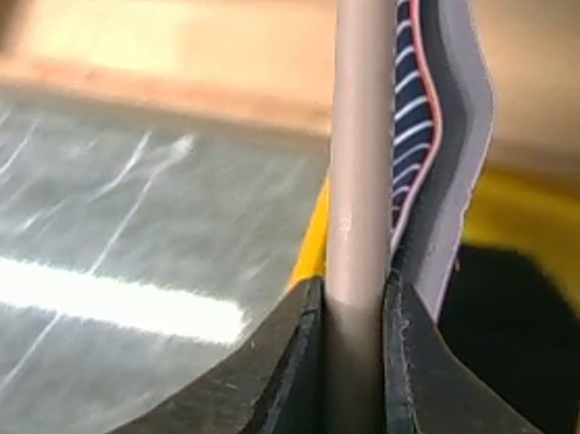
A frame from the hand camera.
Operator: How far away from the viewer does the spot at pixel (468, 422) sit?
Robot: approximately 82 mm
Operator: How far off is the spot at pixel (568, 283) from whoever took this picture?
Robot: approximately 508 mm
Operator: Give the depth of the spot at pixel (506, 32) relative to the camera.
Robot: approximately 566 mm
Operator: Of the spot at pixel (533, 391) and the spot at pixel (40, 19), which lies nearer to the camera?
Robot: the spot at pixel (533, 391)
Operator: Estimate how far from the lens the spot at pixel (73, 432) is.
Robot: approximately 541 mm
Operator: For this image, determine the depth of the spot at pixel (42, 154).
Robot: approximately 597 mm
